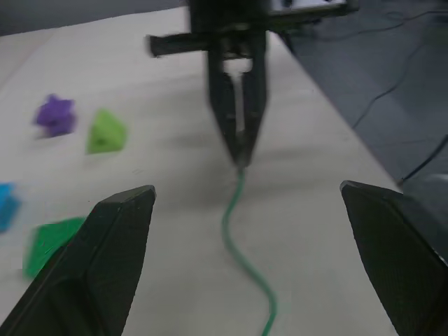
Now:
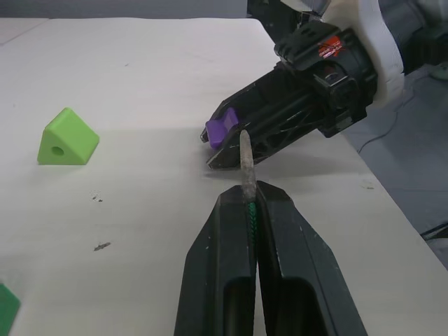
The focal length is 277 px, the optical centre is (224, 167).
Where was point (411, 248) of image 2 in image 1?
[374, 178]
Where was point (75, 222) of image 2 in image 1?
[126, 190]
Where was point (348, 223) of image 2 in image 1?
[327, 167]
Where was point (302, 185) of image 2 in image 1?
[292, 143]
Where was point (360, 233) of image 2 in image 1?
[335, 172]
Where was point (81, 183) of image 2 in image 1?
[123, 163]
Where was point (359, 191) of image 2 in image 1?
[337, 142]
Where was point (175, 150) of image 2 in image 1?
[190, 130]
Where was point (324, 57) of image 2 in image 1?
moved
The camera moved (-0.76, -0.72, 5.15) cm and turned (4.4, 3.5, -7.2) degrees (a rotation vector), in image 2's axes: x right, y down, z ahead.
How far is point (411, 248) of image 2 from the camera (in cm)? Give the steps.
Same point in image 1: (374, 178)
Lens distortion: small
With the camera's turn undone = (374, 178) rotated by (-4.4, -3.5, 7.2) degrees = (350, 216)
Shift in x = 350 - 411 = -61 px
Pixels from centre = 350 - 224 = 126 px
Depth = (focal length · move right - pixels from centre · move ahead) / shift = (277 · (-0.76) - 126 · 5.15) / (-61) = (-210.52 - 648.9) / (-61) = -859.42 / (-61) = 14.1 cm
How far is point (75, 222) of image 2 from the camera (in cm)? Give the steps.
Same point in image 1: (126, 190)
Lens distortion: small
With the camera's turn undone = (126, 190) rotated by (-4.4, -3.5, 7.2) degrees = (102, 198)
Shift in x = 102 - 75 = 27 px
Pixels from centre = 102 - 224 = -122 px
Depth = (focal length · move right - pixels from centre · move ahead) / shift = (277 · (-0.76) - (-122) · 5.15) / 27 = (-210.52 - (-628.3)) / 27 = 417.78 / 27 = 15.5 cm
